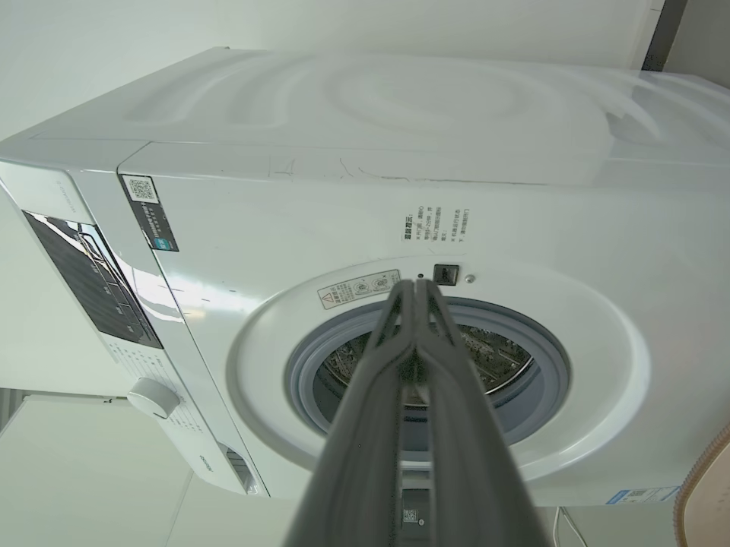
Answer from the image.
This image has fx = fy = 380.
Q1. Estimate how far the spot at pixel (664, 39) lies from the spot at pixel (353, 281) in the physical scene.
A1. distance from the spot at pixel (353, 281) to the spot at pixel (664, 39) is roughly 83.0 centimetres

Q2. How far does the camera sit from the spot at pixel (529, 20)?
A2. The camera sees the spot at pixel (529, 20) at a depth of 66.5 centimetres.

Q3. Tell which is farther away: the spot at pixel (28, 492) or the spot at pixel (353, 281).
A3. Comparing the spot at pixel (28, 492) with the spot at pixel (353, 281), the object at greater depth is the spot at pixel (28, 492).

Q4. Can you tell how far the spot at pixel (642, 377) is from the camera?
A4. The depth of the spot at pixel (642, 377) is 38.3 centimetres.

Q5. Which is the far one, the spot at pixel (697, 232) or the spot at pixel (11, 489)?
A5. Of the spot at pixel (697, 232) and the spot at pixel (11, 489), the more distant from the viewpoint is the spot at pixel (11, 489).

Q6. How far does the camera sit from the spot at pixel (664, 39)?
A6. The spot at pixel (664, 39) sits 65.3 centimetres from the camera.

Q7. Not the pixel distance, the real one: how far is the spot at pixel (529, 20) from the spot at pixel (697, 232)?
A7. The actual distance between the spot at pixel (529, 20) and the spot at pixel (697, 232) is close to 61.2 centimetres.

